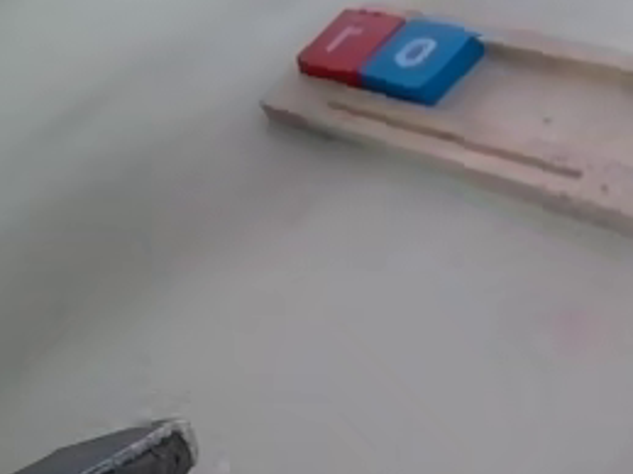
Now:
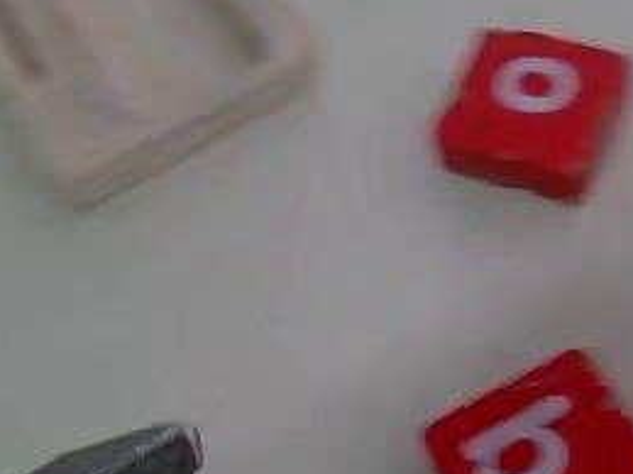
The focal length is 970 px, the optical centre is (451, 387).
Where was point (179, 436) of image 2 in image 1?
on the gripper
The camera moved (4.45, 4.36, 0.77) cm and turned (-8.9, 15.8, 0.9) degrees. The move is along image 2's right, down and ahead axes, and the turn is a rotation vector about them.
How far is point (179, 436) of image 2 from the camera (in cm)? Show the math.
Same point in image 1: it moves with the camera, so can't triangulate
Depth ≈ 9.7 cm
